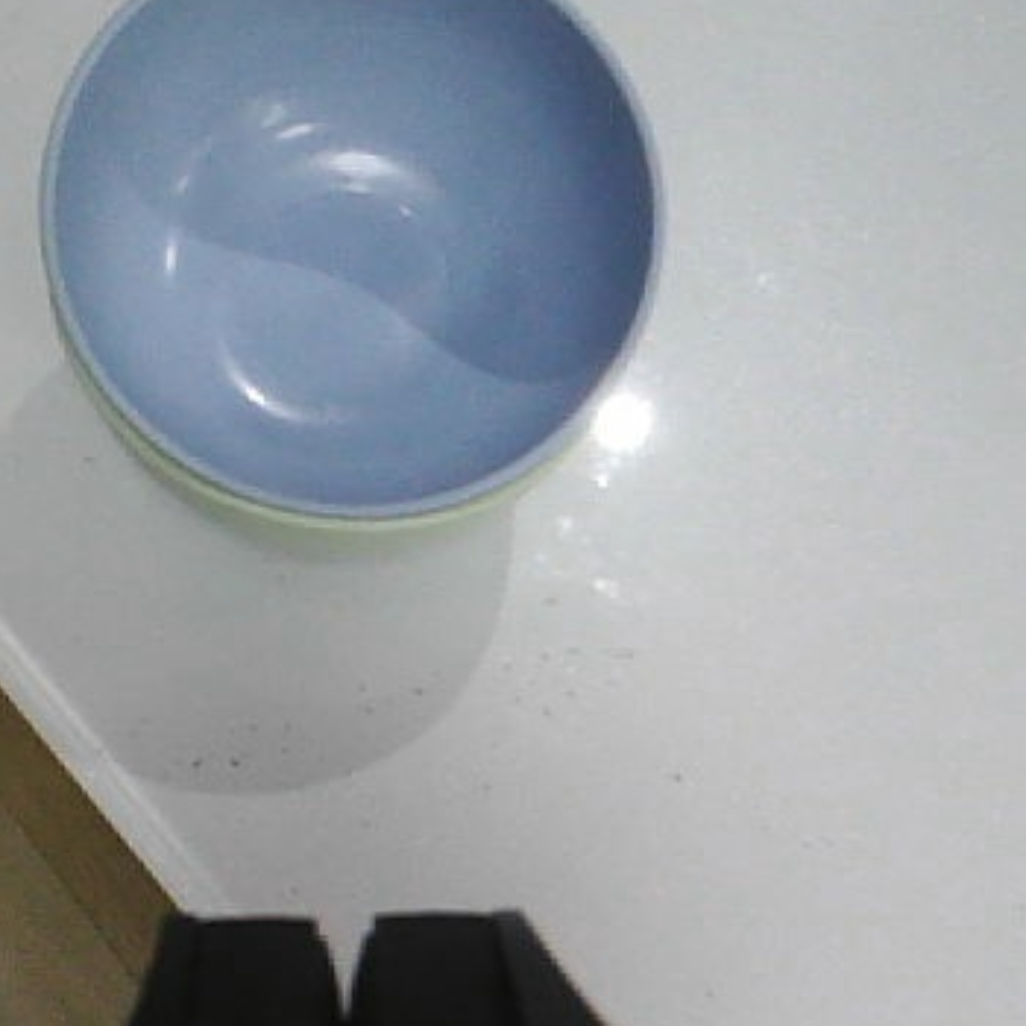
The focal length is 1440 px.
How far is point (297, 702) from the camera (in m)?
0.350
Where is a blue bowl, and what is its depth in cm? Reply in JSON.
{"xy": [350, 192], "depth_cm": 36.7}
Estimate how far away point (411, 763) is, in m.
0.347
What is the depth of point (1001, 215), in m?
0.418
